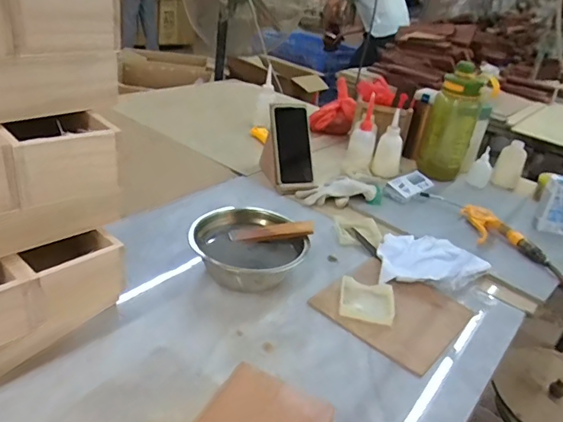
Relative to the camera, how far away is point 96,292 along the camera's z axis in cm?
57.5

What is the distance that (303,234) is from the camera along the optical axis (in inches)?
28.11

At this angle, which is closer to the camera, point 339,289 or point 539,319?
point 339,289

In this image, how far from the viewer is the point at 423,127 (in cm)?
120.5

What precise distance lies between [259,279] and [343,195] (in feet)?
1.19

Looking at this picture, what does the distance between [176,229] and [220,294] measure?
184 mm

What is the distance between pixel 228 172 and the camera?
3.432 ft

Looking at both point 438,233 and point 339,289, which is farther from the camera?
point 438,233

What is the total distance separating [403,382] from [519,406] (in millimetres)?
796

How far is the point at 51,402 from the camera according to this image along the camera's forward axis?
1.550 ft

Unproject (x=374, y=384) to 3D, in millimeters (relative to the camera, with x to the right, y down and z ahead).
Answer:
(112, 208, 562)

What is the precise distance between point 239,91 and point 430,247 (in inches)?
27.17

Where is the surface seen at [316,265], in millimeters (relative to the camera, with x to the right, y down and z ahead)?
(56, 88, 758)

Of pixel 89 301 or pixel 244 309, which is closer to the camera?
pixel 89 301

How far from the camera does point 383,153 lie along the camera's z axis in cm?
112.3

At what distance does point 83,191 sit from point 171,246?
30.7 cm

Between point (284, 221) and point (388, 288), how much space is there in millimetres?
190

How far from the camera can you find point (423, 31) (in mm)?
2310

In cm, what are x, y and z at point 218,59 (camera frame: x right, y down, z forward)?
(-27.5, -65.9, 204.7)

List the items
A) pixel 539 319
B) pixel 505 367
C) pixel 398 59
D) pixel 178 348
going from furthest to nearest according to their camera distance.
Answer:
1. pixel 398 59
2. pixel 539 319
3. pixel 505 367
4. pixel 178 348

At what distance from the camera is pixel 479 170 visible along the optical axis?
116.2 centimetres

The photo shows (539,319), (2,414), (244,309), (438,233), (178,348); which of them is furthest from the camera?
(539,319)

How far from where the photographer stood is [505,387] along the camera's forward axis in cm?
119.1
